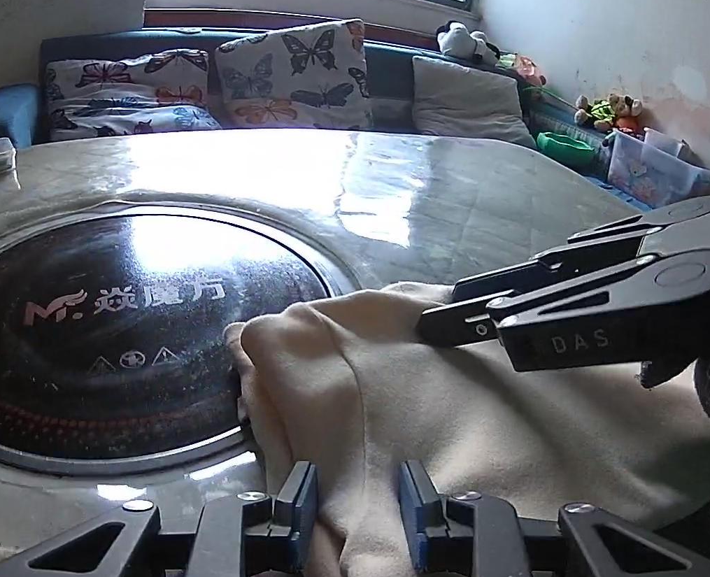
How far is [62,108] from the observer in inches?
57.29

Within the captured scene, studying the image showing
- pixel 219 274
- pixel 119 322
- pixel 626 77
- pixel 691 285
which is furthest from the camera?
pixel 626 77

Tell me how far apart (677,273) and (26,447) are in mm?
231

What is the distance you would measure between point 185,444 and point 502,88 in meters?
2.464

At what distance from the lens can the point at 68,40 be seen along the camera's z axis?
60.28 inches

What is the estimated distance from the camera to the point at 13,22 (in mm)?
1437

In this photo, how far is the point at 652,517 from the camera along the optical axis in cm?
14.1

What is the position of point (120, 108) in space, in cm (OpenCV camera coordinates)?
(-76.8, -61.6, 151.8)

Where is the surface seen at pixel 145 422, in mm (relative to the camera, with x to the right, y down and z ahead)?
(-80, 49, 180)

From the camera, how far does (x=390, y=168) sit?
0.511 metres

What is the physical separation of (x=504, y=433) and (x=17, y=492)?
0.169 metres

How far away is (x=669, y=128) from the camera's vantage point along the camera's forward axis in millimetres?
1954

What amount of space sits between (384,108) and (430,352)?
2.144 meters

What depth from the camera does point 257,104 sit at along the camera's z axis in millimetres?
1839

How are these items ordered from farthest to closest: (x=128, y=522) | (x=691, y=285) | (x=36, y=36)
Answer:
1. (x=36, y=36)
2. (x=691, y=285)
3. (x=128, y=522)

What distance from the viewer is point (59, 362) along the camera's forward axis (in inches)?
7.83

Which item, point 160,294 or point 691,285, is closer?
point 691,285

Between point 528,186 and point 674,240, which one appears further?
point 528,186

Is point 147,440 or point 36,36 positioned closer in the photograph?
point 147,440

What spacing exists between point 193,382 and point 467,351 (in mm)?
113

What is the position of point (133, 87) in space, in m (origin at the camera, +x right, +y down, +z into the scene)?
(-0.759, -0.719, 1.587)

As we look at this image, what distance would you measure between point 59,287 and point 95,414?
0.104m

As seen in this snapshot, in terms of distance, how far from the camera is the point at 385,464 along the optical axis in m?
0.150
